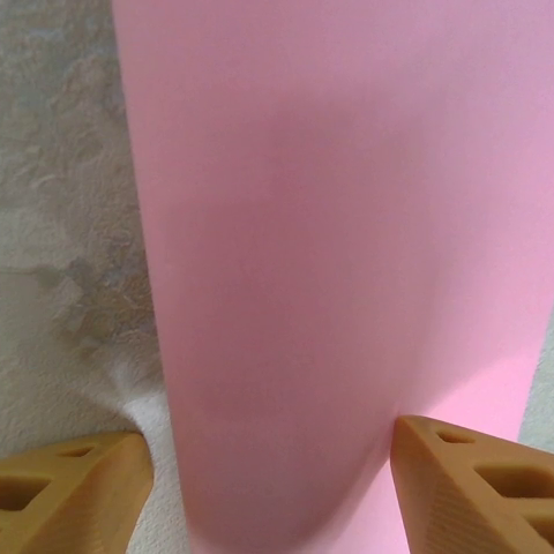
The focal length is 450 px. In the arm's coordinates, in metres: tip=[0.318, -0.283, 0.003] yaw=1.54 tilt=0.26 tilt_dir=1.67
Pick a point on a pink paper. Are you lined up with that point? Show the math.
Pink paper: pixel (364, 167)
Going straight down, the gripper lands at: (258, 438)
Offset right in the image ≈ 0.016 m
Offset up in the image ≈ 0.056 m
Image right, in the arm's axes = (cos(yaw), sin(yaw)) = (cos(1.54), sin(1.54)) = (0.031, 1.000)
Image up, in the arm's axes = (-sin(yaw), cos(yaw)) = (-1.000, 0.031)
Move = offset right × image right + offset up × image up = 0.016 × (0.031, 1.000) + 0.056 × (-1.000, 0.031) = (-0.056, 0.018) m
New position = tip + move = (0.318, -0.283) + (-0.056, 0.018) = (0.262, -0.265) m
Length of the move = √((-0.056)² + 0.018²) = 0.059 m
Lined up (within 0.02 m)? 0.059 ≥ 0.02, so no
